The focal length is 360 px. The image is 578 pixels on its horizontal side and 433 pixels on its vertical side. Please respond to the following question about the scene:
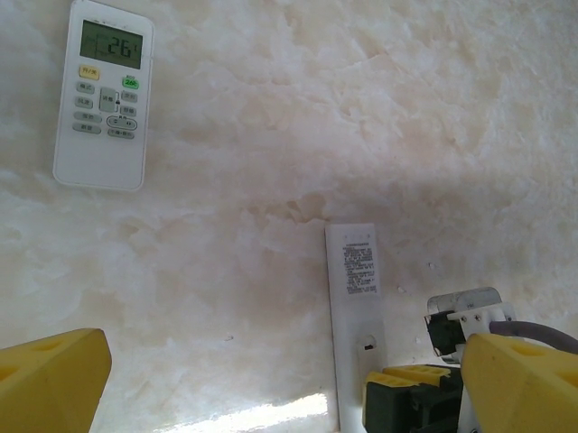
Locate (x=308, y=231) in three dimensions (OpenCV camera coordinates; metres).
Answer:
(0.022, 0.010, 0.314)

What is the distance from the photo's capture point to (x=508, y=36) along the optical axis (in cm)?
50.3

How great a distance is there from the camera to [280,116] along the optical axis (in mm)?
316

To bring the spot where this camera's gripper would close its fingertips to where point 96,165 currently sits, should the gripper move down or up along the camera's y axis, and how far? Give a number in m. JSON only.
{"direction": "up", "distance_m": 0.070}

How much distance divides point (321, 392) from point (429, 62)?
1.246 ft

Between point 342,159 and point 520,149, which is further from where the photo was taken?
point 520,149

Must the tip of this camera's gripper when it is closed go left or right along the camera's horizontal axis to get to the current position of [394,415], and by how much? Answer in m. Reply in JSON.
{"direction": "right", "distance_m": 0.071}

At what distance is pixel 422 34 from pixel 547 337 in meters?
0.37

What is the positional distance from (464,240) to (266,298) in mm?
253

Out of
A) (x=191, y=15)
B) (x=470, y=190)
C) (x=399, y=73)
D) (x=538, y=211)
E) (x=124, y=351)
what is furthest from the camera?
(x=538, y=211)

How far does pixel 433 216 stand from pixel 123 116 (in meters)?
0.32

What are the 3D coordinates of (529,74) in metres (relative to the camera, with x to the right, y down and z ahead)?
(0.362, -0.213, 0.515)

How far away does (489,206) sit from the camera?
43.3 centimetres

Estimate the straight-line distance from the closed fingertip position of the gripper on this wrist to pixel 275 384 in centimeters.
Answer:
21.3

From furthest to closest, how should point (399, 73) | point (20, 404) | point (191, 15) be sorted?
1. point (399, 73)
2. point (191, 15)
3. point (20, 404)

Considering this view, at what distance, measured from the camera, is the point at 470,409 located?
0.20m

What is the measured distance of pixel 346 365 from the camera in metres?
0.30

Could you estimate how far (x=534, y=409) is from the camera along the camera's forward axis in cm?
6.9

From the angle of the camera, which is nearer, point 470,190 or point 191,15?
point 191,15

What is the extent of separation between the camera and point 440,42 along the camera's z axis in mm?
432

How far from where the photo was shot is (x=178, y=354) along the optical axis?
0.25 meters

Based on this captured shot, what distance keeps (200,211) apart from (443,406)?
0.689ft

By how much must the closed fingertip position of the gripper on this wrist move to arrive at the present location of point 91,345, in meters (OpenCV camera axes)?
(-0.048, -0.003, -0.007)

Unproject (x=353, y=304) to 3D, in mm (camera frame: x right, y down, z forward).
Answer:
(60, 72, 303)

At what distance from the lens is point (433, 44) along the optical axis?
42.5 centimetres

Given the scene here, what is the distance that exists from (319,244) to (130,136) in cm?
17.5

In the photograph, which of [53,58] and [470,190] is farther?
[470,190]
